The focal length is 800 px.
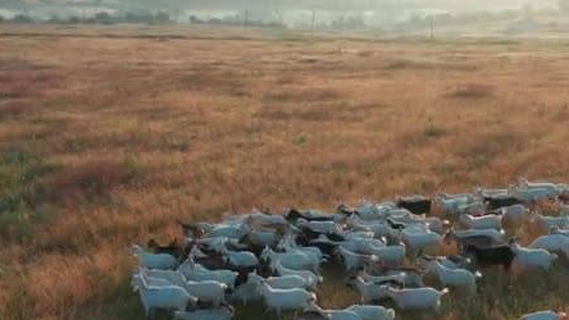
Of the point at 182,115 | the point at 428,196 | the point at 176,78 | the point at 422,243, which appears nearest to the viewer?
the point at 422,243

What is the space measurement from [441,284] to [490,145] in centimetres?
1210

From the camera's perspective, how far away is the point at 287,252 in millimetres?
11499

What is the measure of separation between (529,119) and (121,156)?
46.6 feet

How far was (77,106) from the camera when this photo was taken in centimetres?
3196

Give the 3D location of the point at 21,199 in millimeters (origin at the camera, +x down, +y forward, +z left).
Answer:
(828, 16968, 5575)

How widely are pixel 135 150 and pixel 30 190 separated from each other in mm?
4968

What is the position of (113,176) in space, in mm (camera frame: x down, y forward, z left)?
(372, 18561, 3971)

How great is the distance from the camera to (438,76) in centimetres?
4719

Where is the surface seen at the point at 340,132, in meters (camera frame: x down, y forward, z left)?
(-0.87, 24.99, -1.75)

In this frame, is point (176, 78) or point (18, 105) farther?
point (176, 78)

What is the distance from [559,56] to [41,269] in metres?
62.4

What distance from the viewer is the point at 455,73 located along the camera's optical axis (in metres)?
49.6

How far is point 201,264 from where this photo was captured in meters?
11.4

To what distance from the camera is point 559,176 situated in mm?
18327

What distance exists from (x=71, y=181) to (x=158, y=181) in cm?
196

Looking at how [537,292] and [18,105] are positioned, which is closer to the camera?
[537,292]

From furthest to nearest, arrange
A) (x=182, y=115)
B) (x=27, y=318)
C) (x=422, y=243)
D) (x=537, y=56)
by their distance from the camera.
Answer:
1. (x=537, y=56)
2. (x=182, y=115)
3. (x=422, y=243)
4. (x=27, y=318)

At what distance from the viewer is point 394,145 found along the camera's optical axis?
2255 centimetres

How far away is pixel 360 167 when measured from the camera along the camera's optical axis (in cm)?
1974

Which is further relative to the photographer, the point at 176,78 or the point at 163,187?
the point at 176,78

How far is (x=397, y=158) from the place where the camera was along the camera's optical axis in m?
20.6

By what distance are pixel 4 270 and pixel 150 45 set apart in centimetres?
6835
